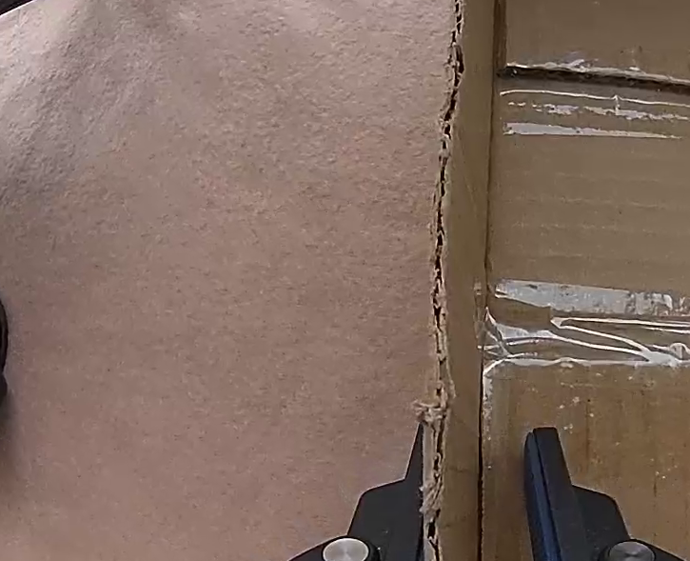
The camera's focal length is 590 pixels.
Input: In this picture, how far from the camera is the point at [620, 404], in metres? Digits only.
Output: 0.127
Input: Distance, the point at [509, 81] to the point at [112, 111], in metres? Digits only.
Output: 0.145
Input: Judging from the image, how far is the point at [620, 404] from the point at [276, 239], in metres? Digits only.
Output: 0.104
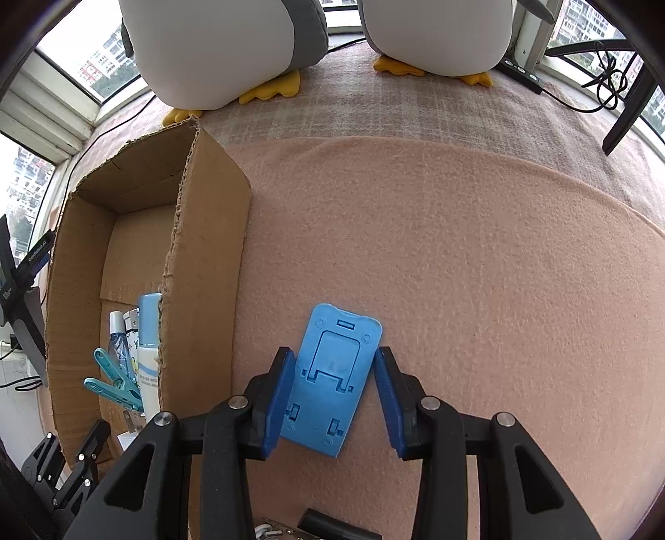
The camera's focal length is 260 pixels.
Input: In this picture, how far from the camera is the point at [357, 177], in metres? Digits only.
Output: 0.143
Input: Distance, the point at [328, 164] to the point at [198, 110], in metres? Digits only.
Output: 0.161
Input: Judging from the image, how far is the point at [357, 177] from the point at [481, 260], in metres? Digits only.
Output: 0.086
